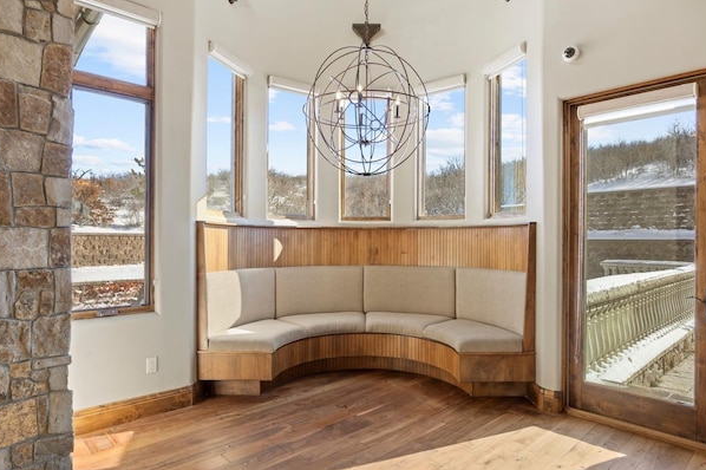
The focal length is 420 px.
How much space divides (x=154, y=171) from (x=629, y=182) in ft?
11.5

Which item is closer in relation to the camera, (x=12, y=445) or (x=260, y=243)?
(x=12, y=445)

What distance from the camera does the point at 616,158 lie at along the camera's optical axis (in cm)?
301

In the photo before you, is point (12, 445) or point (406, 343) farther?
point (406, 343)

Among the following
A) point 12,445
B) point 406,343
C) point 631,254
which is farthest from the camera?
point 406,343

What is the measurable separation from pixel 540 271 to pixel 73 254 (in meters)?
3.42

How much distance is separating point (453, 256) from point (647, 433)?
2130 mm

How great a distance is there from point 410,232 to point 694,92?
8.77 ft

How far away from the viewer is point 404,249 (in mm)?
4634

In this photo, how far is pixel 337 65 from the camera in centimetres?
476

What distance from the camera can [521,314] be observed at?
3.47 metres

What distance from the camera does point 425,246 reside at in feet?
14.8

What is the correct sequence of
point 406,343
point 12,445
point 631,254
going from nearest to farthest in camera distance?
1. point 12,445
2. point 631,254
3. point 406,343

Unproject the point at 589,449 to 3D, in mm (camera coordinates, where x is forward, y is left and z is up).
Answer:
(2581, -1499, -1356)

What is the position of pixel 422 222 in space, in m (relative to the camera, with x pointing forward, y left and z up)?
(4.58, -0.76, 0.14)

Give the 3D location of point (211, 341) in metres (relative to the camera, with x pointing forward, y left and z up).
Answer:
(3.42, 1.15, -0.87)

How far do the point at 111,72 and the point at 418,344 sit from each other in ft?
10.8

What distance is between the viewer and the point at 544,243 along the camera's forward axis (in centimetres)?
325

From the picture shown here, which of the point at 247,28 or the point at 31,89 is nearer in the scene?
the point at 31,89

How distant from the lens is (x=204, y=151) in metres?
3.67

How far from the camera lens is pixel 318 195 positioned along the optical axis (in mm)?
4697

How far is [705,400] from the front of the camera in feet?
8.38

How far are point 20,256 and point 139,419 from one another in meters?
1.51
